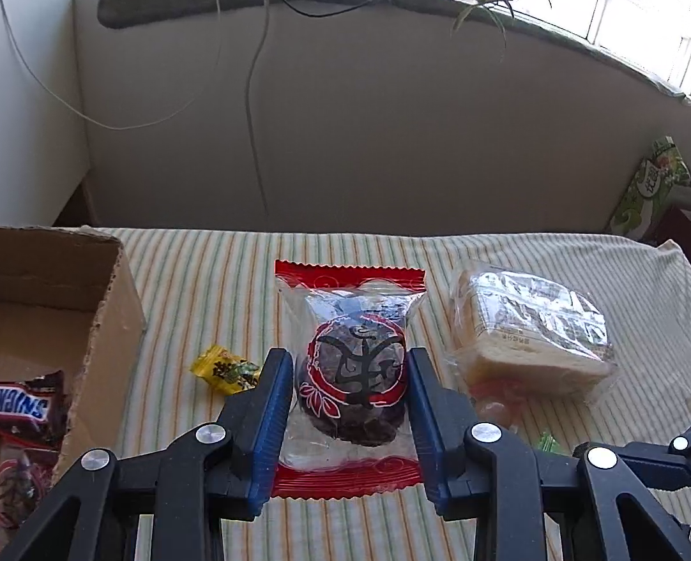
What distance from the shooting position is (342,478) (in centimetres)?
10.0

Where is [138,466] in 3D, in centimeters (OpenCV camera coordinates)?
(-4.6, 4.2, 7.2)

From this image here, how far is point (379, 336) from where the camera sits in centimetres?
11.5

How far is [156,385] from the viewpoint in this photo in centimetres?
19.7

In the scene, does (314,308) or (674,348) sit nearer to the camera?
(314,308)

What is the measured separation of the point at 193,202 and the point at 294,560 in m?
0.614

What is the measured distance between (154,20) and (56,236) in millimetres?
437

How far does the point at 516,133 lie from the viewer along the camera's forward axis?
0.646 metres

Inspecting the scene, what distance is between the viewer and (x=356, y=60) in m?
0.518

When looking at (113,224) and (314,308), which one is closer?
(314,308)

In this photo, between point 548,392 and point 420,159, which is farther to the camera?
point 420,159

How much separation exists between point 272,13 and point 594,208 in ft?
2.738

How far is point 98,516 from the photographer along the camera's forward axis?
5.1cm

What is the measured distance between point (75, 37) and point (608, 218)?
1.217m

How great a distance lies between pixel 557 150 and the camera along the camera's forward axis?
689 millimetres

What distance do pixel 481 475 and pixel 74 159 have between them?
2.218 ft

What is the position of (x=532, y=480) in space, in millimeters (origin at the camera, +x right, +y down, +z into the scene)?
(36, 39, 63)

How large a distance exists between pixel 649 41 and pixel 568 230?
4.566 ft

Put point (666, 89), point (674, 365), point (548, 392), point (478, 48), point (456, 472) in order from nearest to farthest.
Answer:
point (456, 472)
point (548, 392)
point (674, 365)
point (478, 48)
point (666, 89)

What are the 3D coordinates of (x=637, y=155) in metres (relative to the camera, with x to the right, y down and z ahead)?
(0.708, -0.292, 0.722)

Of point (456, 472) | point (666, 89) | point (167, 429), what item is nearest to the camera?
point (456, 472)

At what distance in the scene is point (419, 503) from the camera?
0.173 meters

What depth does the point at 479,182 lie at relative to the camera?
2.335 feet
